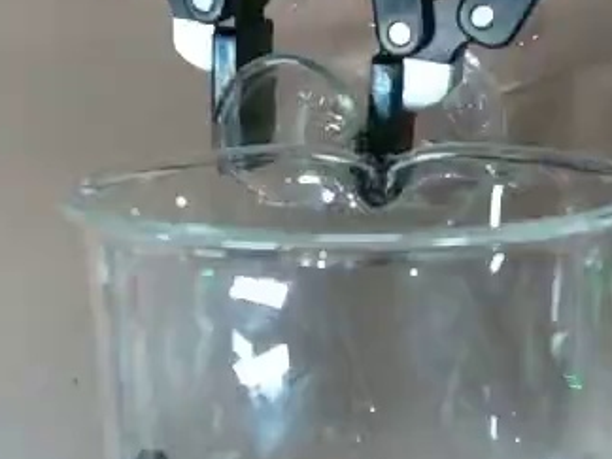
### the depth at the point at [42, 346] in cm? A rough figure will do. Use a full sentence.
Relative to the camera, the point at [42, 346] sits at a depth of 36 centimetres.

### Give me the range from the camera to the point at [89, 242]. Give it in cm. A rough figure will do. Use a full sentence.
From the viewpoint of this photo, the point at [89, 242] is 34 centimetres away.

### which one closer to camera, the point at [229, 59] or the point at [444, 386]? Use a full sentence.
Out of the point at [229, 59] and the point at [444, 386], closest to the camera is the point at [229, 59].

